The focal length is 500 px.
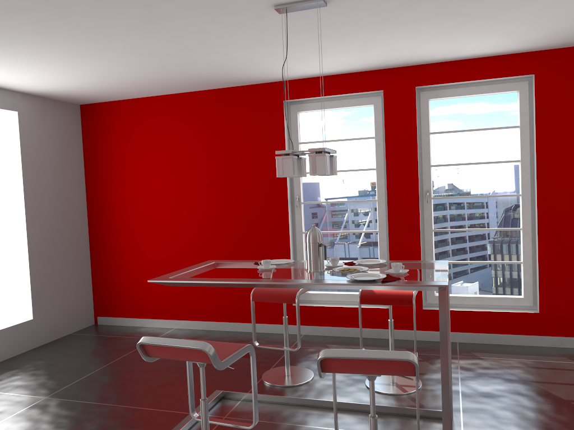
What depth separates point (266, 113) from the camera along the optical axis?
5.10 meters

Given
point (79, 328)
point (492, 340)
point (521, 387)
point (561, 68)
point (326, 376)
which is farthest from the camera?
point (79, 328)

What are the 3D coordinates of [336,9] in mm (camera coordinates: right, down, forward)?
(303, -1273, 3073)

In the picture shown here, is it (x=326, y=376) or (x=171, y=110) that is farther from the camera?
(x=171, y=110)

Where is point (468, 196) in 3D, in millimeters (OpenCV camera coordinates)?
(1701, -171, 4662)

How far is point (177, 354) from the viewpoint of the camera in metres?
2.27

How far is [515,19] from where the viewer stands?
3.43 m

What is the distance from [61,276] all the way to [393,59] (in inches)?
162

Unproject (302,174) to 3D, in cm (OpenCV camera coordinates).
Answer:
(10, -25, 308)

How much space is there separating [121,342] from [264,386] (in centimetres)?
202

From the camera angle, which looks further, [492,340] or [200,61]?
[492,340]

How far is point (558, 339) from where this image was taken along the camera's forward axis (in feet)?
14.4

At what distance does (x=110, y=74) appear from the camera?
4.45 metres

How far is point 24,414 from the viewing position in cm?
351

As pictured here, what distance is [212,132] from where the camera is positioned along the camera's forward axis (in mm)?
5304

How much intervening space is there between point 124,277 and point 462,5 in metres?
4.49

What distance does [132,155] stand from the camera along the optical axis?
18.5ft

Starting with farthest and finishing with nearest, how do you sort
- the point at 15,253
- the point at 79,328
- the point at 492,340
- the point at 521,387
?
the point at 79,328, the point at 15,253, the point at 492,340, the point at 521,387

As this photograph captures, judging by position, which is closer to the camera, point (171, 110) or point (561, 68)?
point (561, 68)

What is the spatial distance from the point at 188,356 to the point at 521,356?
3.15 meters

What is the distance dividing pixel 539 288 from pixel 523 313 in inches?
10.5

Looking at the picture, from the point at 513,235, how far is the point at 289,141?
2349 mm

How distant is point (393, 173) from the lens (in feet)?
15.6
